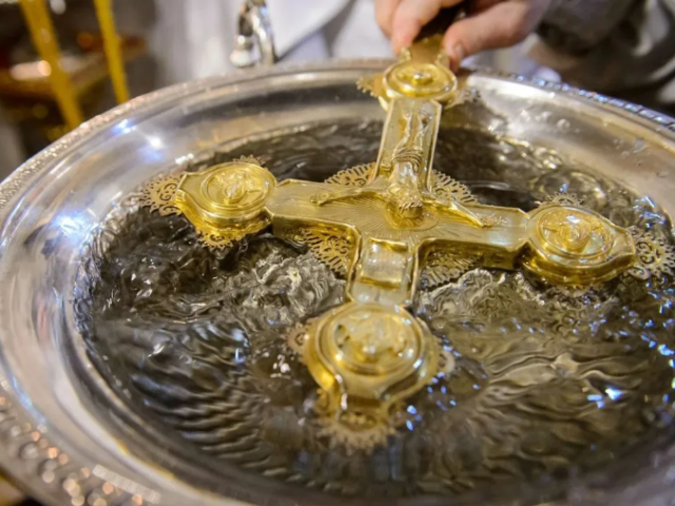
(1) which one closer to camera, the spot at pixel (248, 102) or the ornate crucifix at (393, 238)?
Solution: The ornate crucifix at (393, 238).
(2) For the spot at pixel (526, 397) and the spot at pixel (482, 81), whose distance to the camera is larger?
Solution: The spot at pixel (482, 81).
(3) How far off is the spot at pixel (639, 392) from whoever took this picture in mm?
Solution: 327 millimetres.
